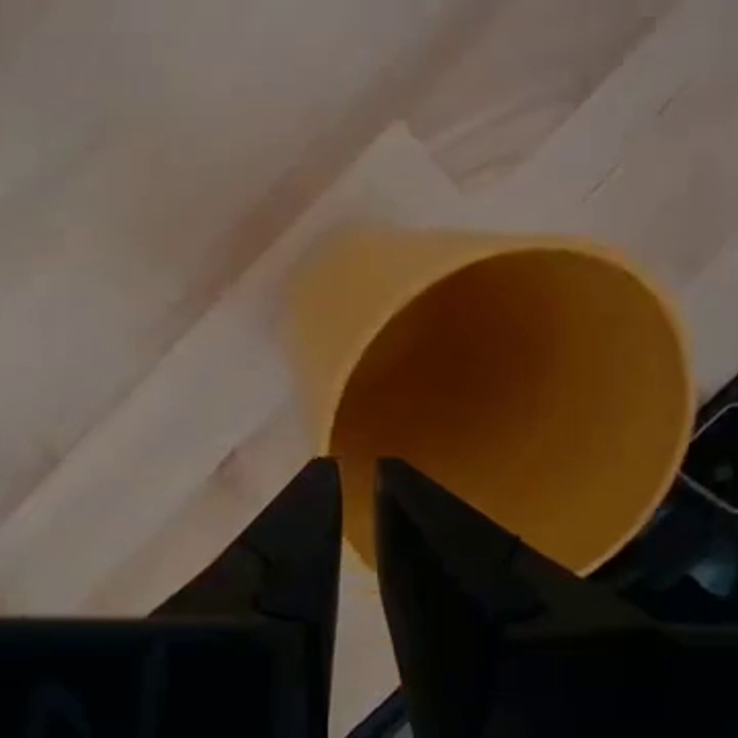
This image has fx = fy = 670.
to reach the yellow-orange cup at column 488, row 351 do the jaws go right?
yes
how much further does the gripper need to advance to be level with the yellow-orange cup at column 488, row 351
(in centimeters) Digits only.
9.9
